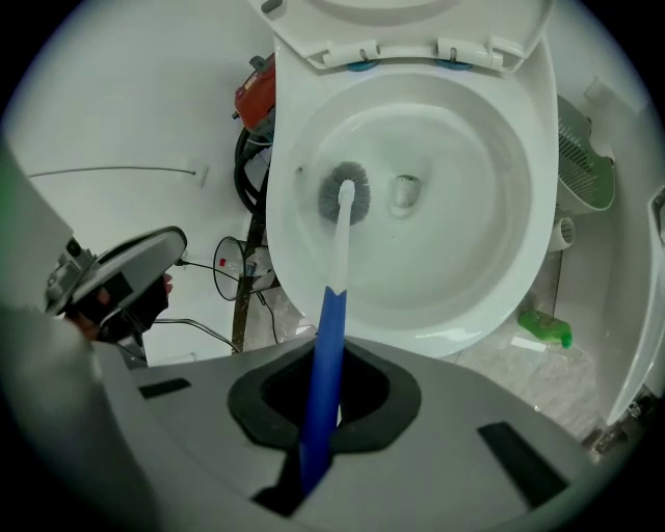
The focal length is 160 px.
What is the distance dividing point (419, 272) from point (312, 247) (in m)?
0.181

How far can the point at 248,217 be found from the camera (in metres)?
0.705

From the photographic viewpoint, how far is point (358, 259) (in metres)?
0.274

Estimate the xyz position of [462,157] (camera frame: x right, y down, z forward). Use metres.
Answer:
(0.216, -0.174, 0.187)

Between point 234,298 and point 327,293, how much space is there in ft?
1.798

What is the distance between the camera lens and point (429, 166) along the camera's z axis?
27.5 centimetres

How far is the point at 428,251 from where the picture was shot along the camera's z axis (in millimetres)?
242

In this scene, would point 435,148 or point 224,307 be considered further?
point 224,307

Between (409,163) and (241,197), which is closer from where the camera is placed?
(409,163)

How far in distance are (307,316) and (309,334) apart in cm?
56.8

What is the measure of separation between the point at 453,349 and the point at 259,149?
732mm

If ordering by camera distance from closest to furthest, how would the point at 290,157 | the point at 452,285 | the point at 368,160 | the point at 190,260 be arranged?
1. the point at 452,285
2. the point at 290,157
3. the point at 368,160
4. the point at 190,260

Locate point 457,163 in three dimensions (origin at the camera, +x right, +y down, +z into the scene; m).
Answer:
(0.217, -0.171, 0.203)

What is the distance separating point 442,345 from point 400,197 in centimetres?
37.5

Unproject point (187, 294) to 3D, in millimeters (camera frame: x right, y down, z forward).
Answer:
(-633, 141, 536)

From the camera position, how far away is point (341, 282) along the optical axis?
0.116m

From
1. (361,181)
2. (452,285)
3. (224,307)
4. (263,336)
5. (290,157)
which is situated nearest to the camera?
(452,285)

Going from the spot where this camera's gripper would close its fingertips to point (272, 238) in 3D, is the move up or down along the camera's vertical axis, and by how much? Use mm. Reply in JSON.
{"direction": "up", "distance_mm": 88}

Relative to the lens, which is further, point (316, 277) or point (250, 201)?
point (250, 201)

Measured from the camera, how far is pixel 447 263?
205 millimetres

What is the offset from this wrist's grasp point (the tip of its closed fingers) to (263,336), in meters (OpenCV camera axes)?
(-0.391, 0.372, 0.709)

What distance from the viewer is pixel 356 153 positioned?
0.280 m

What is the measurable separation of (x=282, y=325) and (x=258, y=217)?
54.1cm

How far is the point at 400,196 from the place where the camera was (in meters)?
0.390

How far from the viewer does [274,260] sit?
0.216m

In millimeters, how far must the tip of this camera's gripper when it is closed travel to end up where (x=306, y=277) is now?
110

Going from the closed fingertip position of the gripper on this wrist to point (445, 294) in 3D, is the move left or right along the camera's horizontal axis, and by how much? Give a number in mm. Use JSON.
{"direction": "right", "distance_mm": 154}
